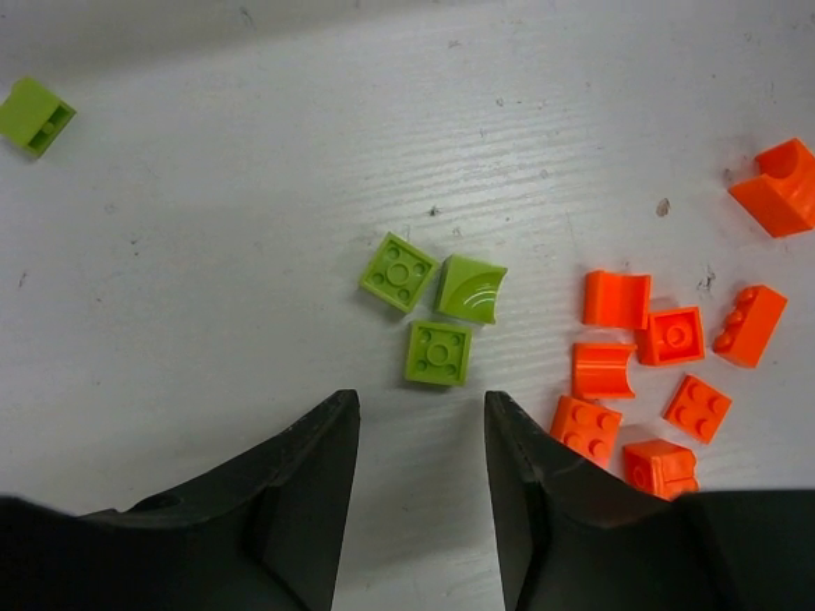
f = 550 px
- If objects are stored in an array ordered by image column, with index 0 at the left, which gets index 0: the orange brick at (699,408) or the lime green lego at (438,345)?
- The lime green lego
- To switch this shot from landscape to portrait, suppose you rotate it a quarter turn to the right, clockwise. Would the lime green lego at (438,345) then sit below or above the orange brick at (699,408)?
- Above
